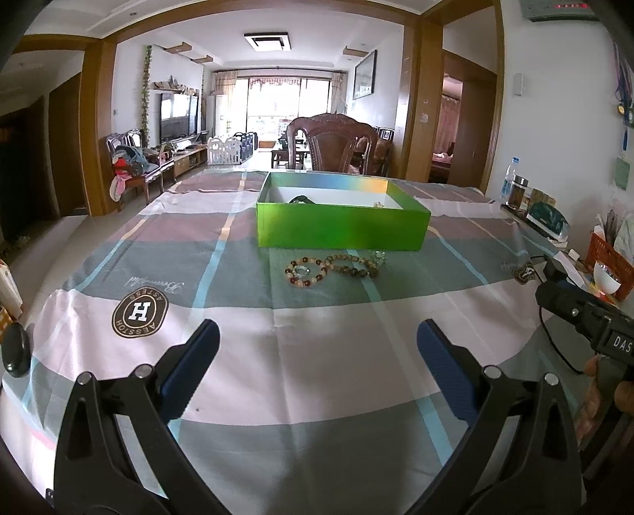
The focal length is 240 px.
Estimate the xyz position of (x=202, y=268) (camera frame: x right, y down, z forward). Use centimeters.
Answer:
(-15.7, 2.4, 30.6)

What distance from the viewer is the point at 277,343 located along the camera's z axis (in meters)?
0.219

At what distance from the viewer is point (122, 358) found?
0.538ft

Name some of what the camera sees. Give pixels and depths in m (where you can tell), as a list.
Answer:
- green box (343, 230): 0.363 m
- wooden chair (337, 145): 1.112 m
- orange basket (608, 258)

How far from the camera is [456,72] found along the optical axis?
7.198 ft

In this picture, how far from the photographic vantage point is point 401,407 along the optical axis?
0.544 ft

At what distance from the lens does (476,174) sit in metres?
2.628

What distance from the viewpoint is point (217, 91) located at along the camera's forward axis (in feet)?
15.279

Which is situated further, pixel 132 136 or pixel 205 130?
pixel 205 130

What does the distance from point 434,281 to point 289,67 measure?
6.245 m

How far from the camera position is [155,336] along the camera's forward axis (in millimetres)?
198

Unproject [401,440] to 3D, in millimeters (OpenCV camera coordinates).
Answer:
(65, 147, 138)

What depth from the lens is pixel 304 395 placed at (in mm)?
174

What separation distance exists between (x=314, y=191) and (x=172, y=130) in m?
4.617

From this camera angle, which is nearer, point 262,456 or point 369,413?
point 262,456

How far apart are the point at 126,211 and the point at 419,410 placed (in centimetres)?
331.4

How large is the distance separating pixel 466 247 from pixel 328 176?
33.2cm

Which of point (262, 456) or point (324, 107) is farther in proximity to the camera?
point (324, 107)
